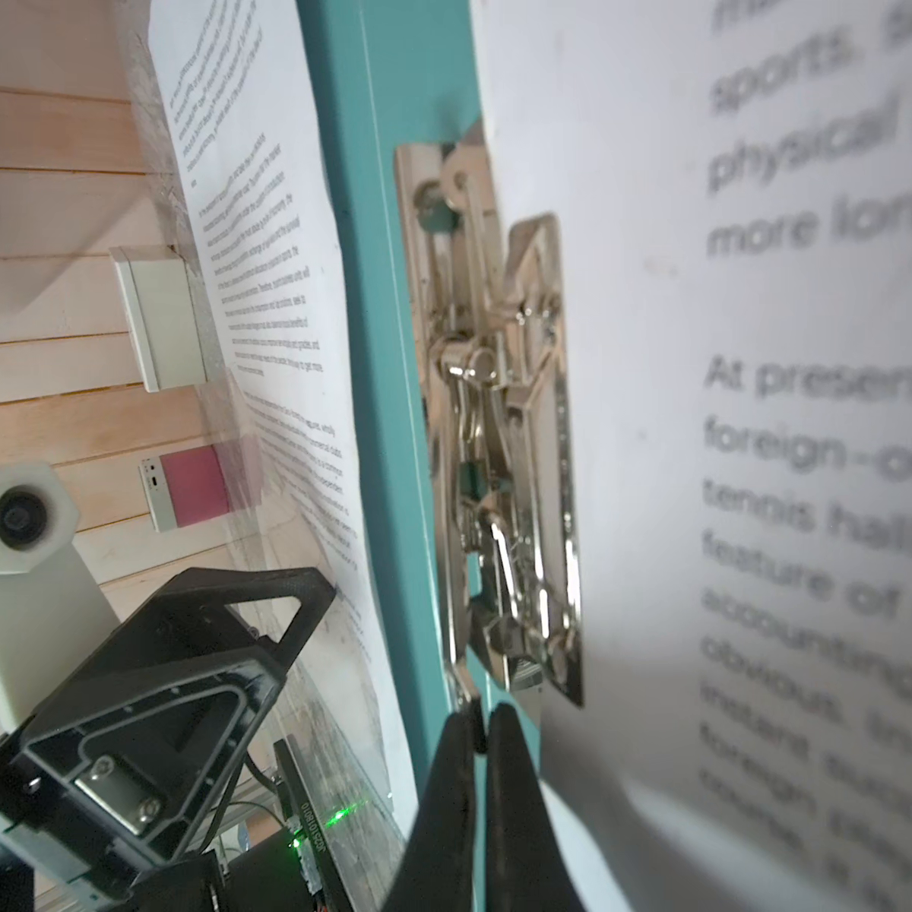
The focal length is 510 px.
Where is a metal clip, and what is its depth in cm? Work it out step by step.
Position in the image: (500, 411)
Endpoints: (471, 141), (524, 680)
Size in the image = sqrt((524 - 471)^2 + (680 - 141)^2) = 542 px
True size ≈ 7.8 cm
Distance from the camera = focal length * true size / size in the image = 510 * 7.8 / 542 = 7.3 cm
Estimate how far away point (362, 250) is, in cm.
11.1
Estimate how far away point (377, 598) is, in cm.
15.5
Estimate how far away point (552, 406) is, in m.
0.067
